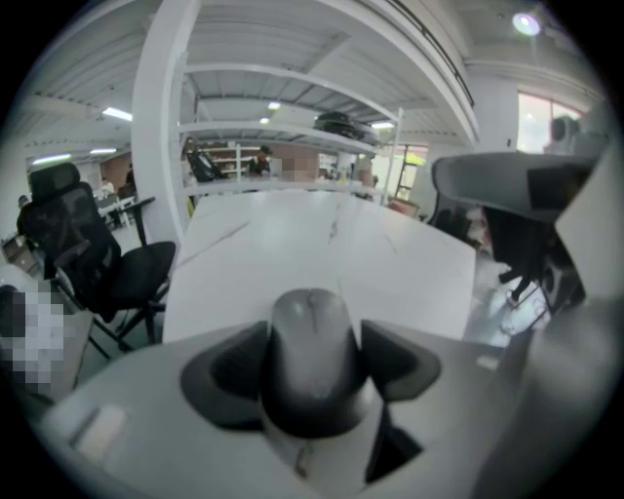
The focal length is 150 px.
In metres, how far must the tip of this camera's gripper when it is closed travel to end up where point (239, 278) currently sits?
0.102

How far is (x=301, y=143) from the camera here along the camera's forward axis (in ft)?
4.446

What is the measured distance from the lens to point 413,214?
4.858 ft

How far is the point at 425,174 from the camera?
3.180 meters

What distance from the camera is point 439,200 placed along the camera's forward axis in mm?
1234

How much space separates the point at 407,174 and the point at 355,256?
5.678 m

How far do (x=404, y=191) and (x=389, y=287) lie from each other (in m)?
5.673

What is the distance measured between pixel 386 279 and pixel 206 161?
156.1cm

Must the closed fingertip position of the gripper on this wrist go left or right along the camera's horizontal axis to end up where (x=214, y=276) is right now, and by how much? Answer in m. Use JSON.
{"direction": "left", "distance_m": 0.120}

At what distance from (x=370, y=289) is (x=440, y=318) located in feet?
0.292

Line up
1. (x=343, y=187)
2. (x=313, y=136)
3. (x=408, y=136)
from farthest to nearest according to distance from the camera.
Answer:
1. (x=408, y=136)
2. (x=343, y=187)
3. (x=313, y=136)

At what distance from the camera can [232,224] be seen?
268mm

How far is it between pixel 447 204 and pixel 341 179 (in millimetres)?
1225

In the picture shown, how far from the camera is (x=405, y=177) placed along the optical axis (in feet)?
14.099

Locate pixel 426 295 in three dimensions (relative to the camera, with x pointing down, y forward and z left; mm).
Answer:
(58, 156, -143)

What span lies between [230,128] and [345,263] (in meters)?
1.071

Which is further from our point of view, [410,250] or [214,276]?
[410,250]

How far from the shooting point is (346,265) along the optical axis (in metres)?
0.195

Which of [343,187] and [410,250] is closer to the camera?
[410,250]

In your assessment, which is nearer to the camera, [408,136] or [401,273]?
[401,273]

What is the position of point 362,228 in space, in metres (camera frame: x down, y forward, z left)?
(-0.050, 0.327, -0.110)

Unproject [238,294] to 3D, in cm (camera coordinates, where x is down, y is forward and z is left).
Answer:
(4.4, 13.2, 7.4)

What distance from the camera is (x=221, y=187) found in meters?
0.885

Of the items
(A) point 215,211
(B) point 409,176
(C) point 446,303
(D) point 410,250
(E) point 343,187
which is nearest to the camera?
(C) point 446,303

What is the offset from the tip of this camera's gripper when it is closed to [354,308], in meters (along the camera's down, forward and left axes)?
(0.004, 0.025, -0.031)

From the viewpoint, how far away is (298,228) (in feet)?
0.926
